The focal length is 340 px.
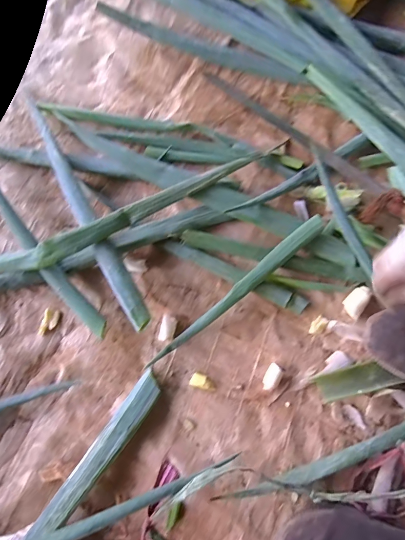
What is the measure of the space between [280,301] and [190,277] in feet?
0.414

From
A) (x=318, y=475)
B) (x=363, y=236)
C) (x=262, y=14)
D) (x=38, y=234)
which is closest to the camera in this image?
(x=318, y=475)

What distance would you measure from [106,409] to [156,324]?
0.125 meters

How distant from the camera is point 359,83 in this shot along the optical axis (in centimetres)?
51.5

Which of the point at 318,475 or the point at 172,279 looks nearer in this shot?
the point at 318,475

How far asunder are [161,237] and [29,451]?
312 millimetres

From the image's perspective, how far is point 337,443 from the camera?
411 mm

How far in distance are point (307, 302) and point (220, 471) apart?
226 millimetres

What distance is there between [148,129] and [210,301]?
0.282 m

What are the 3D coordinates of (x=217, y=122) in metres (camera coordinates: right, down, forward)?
(0.023, -0.233, 0.535)

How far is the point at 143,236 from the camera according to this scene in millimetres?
462

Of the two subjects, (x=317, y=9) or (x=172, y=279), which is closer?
(x=172, y=279)

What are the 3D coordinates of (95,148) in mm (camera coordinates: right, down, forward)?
(-156, -177, 494)

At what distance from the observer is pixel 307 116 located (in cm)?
54.3

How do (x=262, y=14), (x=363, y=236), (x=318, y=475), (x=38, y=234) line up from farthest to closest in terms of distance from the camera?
(x=262, y=14) → (x=38, y=234) → (x=363, y=236) → (x=318, y=475)

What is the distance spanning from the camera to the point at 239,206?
1.491 feet

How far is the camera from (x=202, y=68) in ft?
1.837

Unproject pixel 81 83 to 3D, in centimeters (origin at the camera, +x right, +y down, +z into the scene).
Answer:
(-20.3, -31.3, 56.9)

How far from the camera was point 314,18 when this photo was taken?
0.543m

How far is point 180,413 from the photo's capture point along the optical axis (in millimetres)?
427

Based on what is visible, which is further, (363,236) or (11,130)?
(11,130)

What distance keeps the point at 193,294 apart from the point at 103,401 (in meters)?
0.181

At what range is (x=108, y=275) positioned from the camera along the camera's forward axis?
42.6cm
